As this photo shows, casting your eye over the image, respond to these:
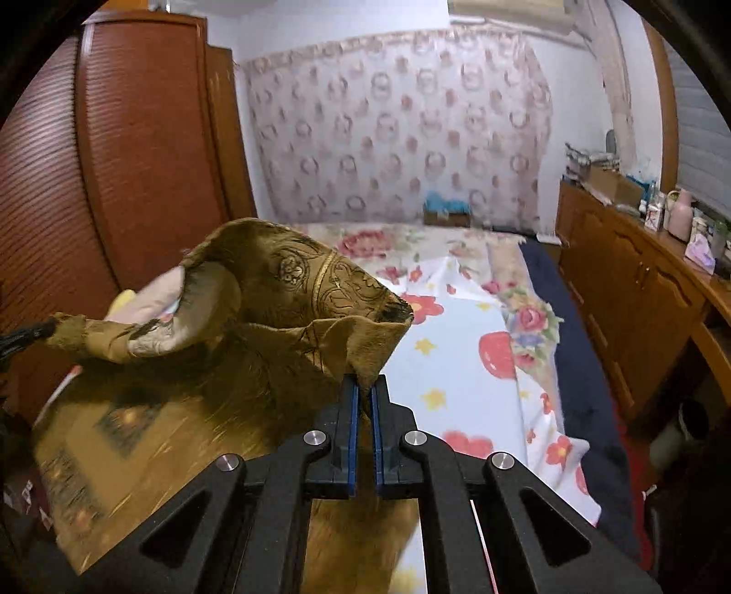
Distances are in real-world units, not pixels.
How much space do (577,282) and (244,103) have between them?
2640mm

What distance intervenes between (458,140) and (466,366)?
5.952ft

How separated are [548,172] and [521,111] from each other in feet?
1.452

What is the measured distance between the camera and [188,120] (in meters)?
0.873

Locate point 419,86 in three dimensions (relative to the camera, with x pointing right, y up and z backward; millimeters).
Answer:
(333, 1450, -1399)

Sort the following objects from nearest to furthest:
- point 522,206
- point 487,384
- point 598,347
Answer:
point 487,384
point 598,347
point 522,206

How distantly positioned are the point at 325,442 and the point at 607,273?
59.32 inches

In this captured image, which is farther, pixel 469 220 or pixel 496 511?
pixel 469 220

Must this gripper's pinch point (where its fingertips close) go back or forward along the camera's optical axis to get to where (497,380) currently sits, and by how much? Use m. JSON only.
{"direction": "forward", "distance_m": 0.109}

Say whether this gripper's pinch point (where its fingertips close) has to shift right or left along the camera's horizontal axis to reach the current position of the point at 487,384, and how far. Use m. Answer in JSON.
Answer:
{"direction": "right", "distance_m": 0.107}

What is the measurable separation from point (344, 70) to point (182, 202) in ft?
4.563

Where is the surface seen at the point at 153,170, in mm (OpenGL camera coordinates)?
(-853, 557, -787)

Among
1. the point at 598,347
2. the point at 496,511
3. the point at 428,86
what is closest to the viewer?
the point at 496,511

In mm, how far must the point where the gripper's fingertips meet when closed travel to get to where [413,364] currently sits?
137

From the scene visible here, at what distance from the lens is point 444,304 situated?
1.098 feet

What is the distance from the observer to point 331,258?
0.457 ft

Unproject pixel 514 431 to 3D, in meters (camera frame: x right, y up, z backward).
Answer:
(0.120, -0.099, -0.194)

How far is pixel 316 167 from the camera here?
1.888 metres

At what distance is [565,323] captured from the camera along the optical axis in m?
0.650

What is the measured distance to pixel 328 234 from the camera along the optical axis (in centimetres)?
135.0

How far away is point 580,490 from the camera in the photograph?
0.855 ft

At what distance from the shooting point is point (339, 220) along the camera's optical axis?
82.41 inches

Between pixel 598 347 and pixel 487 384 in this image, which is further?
pixel 598 347

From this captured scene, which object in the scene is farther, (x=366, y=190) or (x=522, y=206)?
(x=366, y=190)

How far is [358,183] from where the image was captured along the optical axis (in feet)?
6.239

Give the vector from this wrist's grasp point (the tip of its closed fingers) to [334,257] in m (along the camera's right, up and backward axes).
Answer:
(-0.017, 0.062, -0.010)

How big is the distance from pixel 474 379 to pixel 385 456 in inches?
7.47
